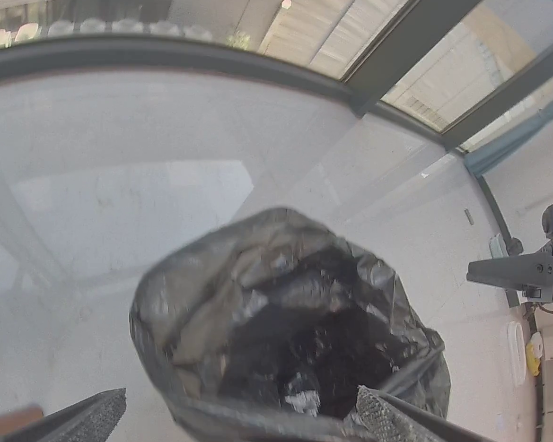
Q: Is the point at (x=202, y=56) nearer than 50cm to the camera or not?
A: no
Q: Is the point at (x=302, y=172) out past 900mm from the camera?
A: no
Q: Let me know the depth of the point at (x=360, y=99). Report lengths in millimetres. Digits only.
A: 1081
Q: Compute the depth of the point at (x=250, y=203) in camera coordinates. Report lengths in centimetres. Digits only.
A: 54.0
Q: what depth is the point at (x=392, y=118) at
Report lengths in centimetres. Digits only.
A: 140.6
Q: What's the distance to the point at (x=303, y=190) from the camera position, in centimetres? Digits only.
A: 66.4
